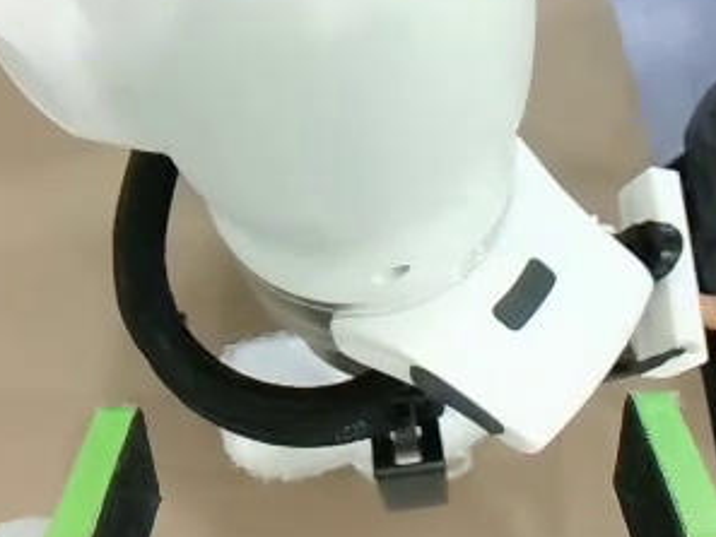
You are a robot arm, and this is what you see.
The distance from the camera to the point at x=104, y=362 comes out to 0.520 metres.
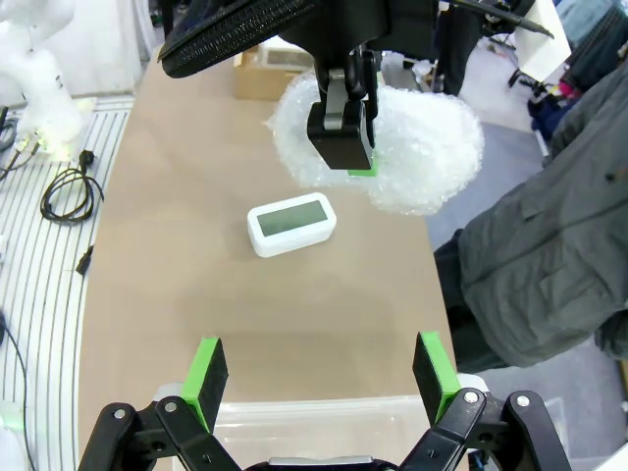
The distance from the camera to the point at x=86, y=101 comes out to 0.823 metres.
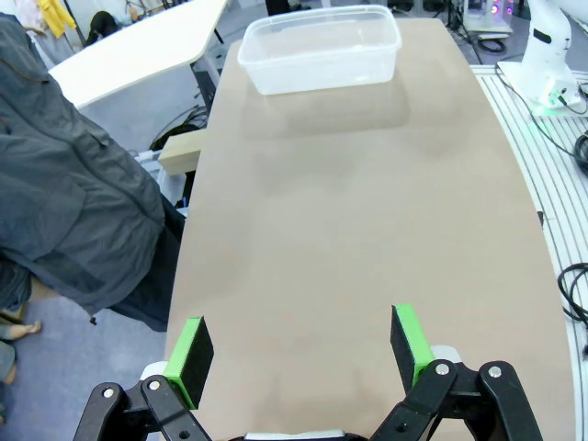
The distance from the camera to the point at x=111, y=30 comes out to 2.964 metres.
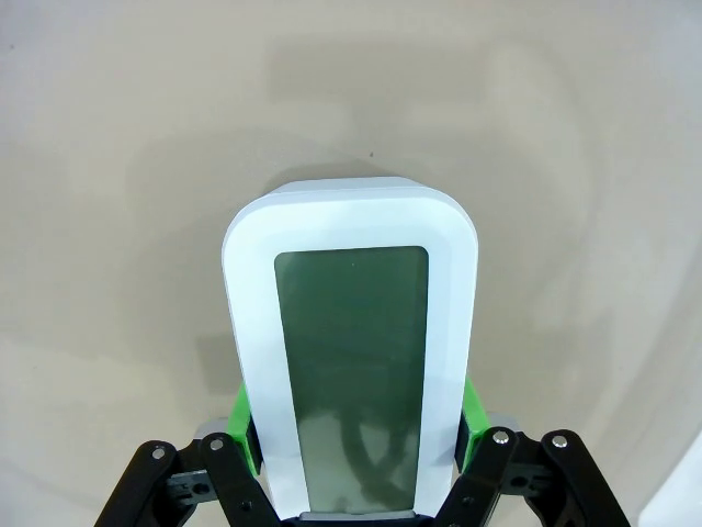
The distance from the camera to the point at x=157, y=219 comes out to 0.141 metres.
